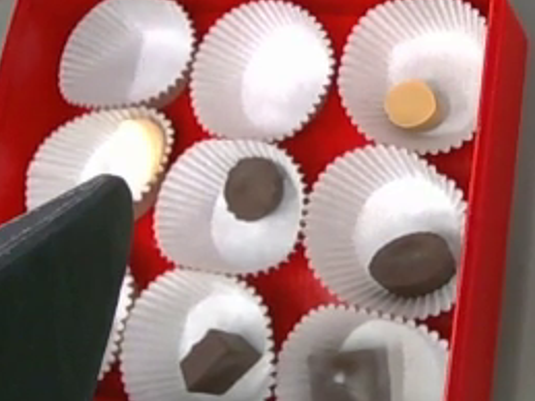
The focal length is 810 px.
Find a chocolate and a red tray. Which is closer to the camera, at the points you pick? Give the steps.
Chocolate: pixel (416, 265), depth: about 34.5 cm
Red tray: pixel (25, 106), depth: about 41.1 cm
Compare the depths: 34.5 < 41.1
Closer: chocolate
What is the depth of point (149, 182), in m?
0.392
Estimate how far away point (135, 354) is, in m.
0.369
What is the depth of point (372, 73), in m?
0.381
